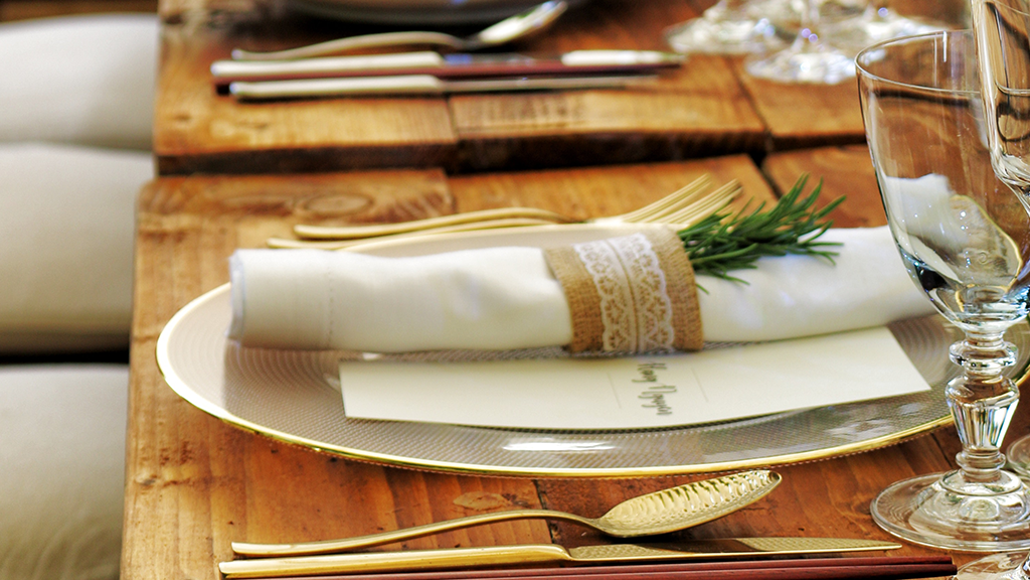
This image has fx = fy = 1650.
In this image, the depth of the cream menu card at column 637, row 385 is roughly 61.1 centimeters.
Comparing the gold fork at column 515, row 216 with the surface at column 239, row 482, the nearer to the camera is the surface at column 239, row 482.
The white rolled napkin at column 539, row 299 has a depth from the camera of 61.8 centimeters.
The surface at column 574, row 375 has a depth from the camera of 61.6 centimeters.
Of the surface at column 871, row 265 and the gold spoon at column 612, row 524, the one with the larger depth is the surface at column 871, row 265.
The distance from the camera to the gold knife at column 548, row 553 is 51.9 centimeters.
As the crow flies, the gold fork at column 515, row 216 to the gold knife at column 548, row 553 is 25.6 centimeters.
